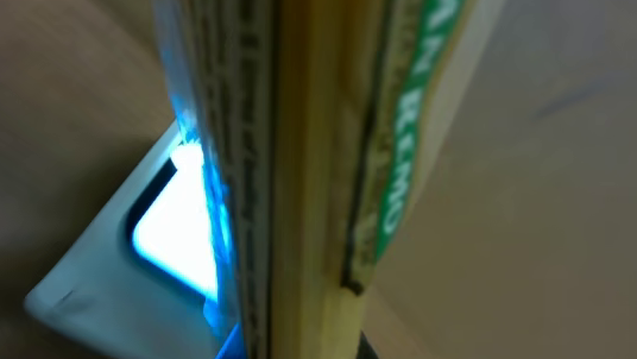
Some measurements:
From the viewpoint, the spot at <115, 87> is farther than the spot at <619, 73> by approximately 46 millimeters.
From the viewpoint, the spot at <46, 158> is farther than the spot at <65, 283> by approximately 49 millimeters.
From the viewpoint, the spot at <45, 21> is farther than the spot at <32, 178> by approximately 31 millimeters.
The camera sees the spot at <96, 348> at a depth of 180 millimeters.
